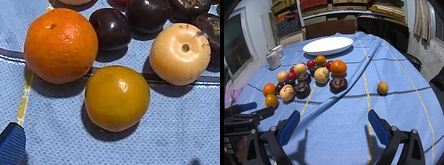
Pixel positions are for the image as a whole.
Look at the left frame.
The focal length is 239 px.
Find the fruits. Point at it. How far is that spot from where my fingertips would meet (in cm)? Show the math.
Where the fingertips would meet: pixel (122, 120), depth ≈ 13.1 cm
Fruits: pixel (158, 4), depth ≈ 17.6 cm
Ahead = object depth − fingertip depth = 17.6 − 13.1 = 4.5 cm
Right of the fingertips ≈ 2.7 cm
Down from the fingertips ≈ -7.5 cm
Total distance = √(ahead² + right² + down²) = √(4.5² + 2.7² + (-7.5)²) = 9.2 cm
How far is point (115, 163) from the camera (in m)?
0.131
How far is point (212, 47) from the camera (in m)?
0.165
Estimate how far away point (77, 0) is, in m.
0.188
